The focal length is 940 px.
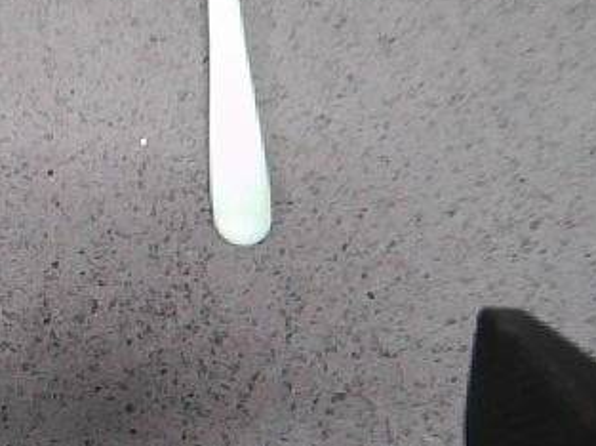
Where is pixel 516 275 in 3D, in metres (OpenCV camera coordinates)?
(0.081, 0.019, 0.366)

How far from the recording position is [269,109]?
357 millimetres

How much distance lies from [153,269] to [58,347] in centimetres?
4.2

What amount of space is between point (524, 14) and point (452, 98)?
0.053 m

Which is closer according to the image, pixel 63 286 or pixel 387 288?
pixel 63 286

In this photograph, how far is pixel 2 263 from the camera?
0.316m

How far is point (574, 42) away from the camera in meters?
0.400

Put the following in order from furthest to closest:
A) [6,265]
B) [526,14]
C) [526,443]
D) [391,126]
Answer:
[526,14], [391,126], [6,265], [526,443]

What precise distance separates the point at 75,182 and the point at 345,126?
105mm

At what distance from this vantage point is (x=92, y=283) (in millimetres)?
322

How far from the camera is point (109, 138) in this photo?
337 mm

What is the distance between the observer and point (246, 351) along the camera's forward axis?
331 mm

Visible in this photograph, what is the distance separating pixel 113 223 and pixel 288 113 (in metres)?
0.080

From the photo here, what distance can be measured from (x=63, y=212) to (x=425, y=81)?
0.498ft

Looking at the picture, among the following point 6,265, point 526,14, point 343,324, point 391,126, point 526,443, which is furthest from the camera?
point 526,14

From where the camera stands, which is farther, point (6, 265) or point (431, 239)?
point (431, 239)

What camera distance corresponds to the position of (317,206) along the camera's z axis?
352 millimetres

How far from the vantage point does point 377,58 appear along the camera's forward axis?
14.76 inches

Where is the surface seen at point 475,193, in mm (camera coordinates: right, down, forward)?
(67, -12, 370)

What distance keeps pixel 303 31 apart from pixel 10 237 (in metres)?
0.139

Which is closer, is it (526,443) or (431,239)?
(526,443)

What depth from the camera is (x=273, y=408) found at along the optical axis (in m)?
0.329

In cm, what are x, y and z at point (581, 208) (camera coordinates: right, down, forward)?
(10.9, -0.6, 38.1)
